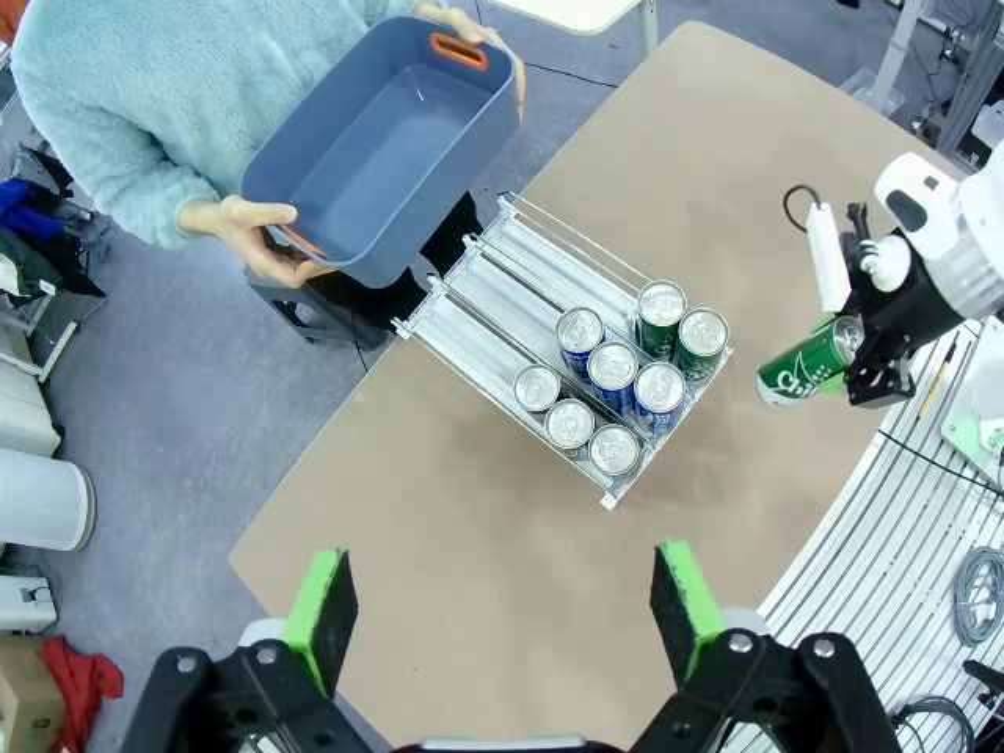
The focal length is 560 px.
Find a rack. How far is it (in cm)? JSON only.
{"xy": [487, 320], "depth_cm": 76.0}
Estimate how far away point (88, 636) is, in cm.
175.8
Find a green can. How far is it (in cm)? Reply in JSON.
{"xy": [789, 380], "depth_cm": 49.4}
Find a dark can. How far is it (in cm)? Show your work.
Location: (581, 325)
Opposite edges: (555, 332), (594, 348)
Size in pixels = sqrt((594 - 555)^2 + (348 - 332)^2) = 42 px
Physical size: about 4.5 cm
Distance = focal length * physical size / size in pixels = 560 * 4.5 / 42 = 60.0 cm
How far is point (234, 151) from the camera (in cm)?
62.4
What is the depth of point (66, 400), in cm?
209.8
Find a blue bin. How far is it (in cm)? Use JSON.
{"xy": [374, 157], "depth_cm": 62.7}
